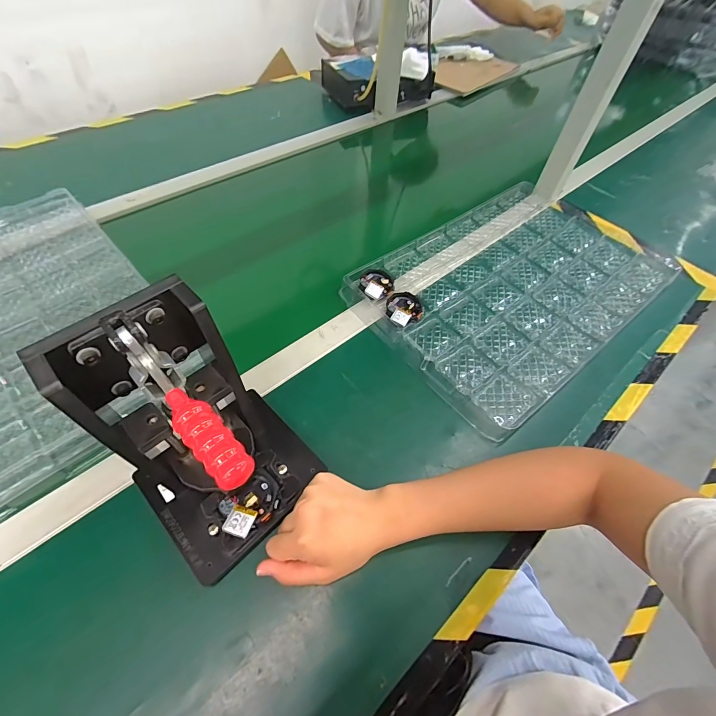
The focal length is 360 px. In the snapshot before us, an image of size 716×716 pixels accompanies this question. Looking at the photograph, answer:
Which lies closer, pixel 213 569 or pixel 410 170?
pixel 213 569

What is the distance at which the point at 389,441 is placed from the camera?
395mm

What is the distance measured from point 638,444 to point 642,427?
63mm

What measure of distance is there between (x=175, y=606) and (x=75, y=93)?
1887mm

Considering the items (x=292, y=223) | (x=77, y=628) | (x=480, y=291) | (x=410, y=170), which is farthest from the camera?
(x=292, y=223)

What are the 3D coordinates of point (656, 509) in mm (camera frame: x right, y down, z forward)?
(250, 127, 301)

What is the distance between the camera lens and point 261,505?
12.75 inches

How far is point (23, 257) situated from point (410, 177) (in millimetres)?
900

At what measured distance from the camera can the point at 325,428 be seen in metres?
0.398

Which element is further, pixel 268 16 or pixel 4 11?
pixel 268 16

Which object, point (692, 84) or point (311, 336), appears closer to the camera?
point (311, 336)

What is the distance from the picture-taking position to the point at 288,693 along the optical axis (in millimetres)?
274

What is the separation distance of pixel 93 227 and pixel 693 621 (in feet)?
2.549

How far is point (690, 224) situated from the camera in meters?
0.698

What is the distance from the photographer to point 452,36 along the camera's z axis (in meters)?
1.297

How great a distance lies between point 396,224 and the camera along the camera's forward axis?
1117 mm

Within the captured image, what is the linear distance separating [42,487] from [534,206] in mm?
815

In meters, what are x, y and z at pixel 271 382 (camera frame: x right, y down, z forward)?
(-0.102, 0.029, 0.421)

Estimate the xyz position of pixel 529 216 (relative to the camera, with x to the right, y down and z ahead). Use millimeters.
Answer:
(306, -252, 639)

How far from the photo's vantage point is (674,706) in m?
0.199

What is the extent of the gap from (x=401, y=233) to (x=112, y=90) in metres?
1.351

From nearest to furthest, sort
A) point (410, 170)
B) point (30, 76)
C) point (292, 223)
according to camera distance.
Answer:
point (410, 170), point (292, 223), point (30, 76)

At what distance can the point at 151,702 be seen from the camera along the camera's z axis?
0.268m
